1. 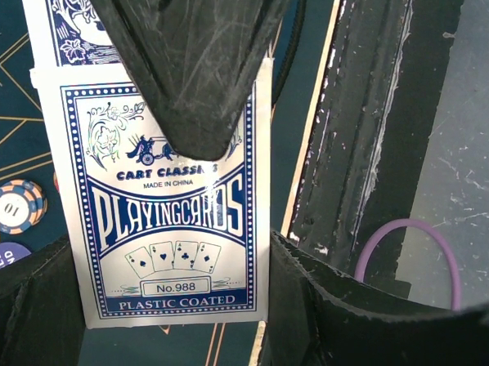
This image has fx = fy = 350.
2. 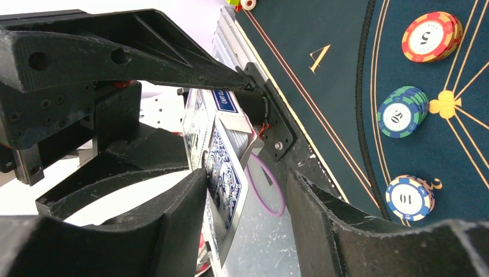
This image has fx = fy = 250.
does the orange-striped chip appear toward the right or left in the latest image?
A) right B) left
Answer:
A)
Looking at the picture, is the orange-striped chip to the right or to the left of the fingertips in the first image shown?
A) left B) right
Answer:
A)
